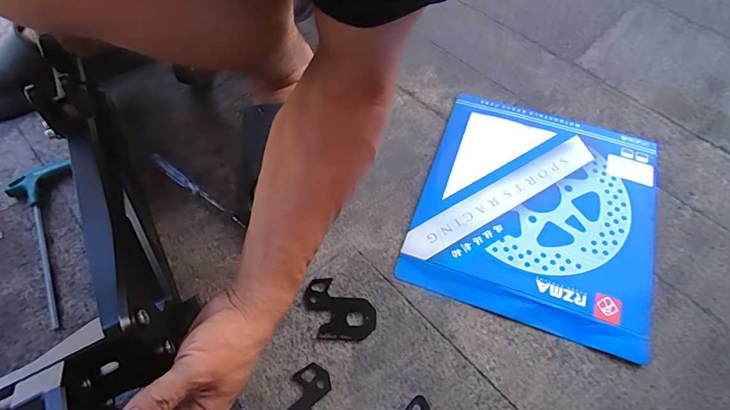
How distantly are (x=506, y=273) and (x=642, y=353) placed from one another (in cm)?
13.2

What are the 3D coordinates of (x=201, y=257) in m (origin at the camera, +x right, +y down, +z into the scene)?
(-0.172, 0.055, 0.426)

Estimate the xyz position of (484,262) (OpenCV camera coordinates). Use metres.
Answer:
(0.120, 0.058, 0.411)

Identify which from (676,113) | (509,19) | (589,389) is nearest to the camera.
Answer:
(589,389)

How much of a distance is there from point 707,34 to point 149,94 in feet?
2.565

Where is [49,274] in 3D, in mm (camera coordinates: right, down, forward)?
(-324, 71, 418)

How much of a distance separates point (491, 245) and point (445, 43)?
31.2 cm

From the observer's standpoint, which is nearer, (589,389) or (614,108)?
(589,389)

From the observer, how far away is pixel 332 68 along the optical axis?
0.289 m

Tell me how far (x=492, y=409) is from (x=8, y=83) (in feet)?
2.164

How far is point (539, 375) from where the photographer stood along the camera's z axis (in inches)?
14.27

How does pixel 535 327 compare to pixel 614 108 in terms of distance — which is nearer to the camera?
pixel 535 327

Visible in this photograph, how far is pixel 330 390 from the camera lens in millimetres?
360

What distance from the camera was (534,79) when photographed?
54.2cm

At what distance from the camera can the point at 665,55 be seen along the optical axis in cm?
55.1

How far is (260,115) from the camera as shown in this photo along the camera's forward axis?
0.433 metres

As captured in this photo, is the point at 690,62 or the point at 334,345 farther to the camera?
the point at 690,62

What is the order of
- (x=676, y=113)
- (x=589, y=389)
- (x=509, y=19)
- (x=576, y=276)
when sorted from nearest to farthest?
1. (x=589, y=389)
2. (x=576, y=276)
3. (x=676, y=113)
4. (x=509, y=19)

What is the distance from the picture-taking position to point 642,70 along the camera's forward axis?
536 millimetres

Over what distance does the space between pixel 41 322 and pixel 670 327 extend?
1.971ft

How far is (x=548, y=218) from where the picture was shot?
0.434 metres

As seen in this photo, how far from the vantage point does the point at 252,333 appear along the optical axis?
0.304 meters

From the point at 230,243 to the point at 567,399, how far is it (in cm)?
35.3
